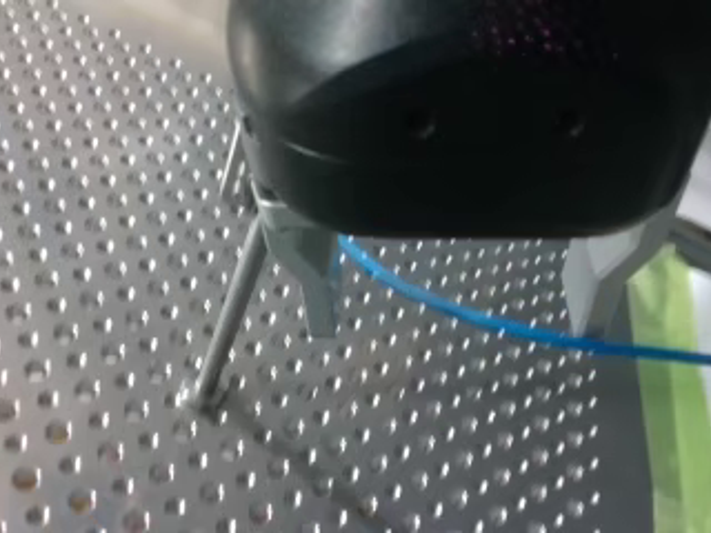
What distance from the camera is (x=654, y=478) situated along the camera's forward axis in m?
0.345

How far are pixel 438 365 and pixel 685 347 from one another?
191 millimetres

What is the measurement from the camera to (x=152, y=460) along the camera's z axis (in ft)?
0.863

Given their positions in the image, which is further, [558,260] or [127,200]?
[558,260]

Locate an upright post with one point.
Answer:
(232, 305)

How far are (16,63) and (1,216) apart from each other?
11.7 cm

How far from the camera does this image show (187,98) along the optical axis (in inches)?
16.50

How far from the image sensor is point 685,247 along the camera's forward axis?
532 millimetres

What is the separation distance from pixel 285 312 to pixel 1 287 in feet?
0.395

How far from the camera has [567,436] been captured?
344 millimetres

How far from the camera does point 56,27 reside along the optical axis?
0.421 meters

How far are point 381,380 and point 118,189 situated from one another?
162 millimetres

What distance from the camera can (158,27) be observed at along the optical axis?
1.508ft

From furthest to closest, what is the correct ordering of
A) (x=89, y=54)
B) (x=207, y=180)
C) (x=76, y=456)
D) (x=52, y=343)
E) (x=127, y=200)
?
1. (x=89, y=54)
2. (x=207, y=180)
3. (x=127, y=200)
4. (x=52, y=343)
5. (x=76, y=456)

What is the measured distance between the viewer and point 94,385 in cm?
27.7

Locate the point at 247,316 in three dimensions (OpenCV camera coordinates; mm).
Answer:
(-51, 24, 325)

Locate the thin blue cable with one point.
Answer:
(507, 325)

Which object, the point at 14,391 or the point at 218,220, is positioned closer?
the point at 14,391

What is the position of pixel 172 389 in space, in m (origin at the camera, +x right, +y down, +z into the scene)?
(-0.076, 0.051, 0.286)
